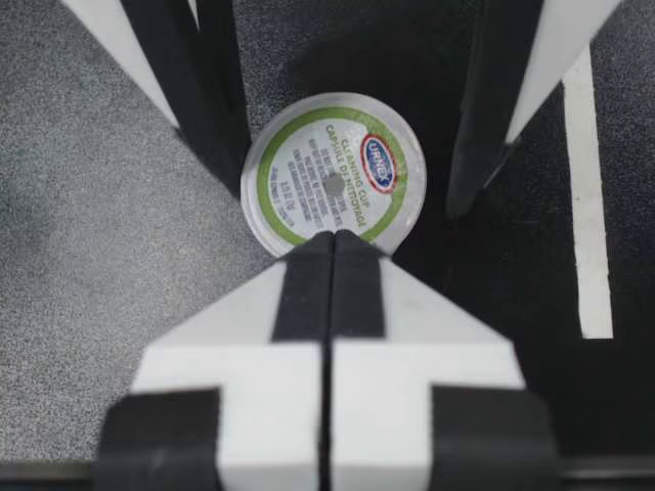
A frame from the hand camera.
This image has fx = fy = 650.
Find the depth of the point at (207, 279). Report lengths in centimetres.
21.2

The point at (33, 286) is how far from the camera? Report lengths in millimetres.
222

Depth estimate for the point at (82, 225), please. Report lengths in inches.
8.8

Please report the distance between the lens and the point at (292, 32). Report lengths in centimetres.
22.5

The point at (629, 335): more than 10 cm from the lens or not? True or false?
True.

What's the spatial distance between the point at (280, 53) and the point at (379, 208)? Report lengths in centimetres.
9.7

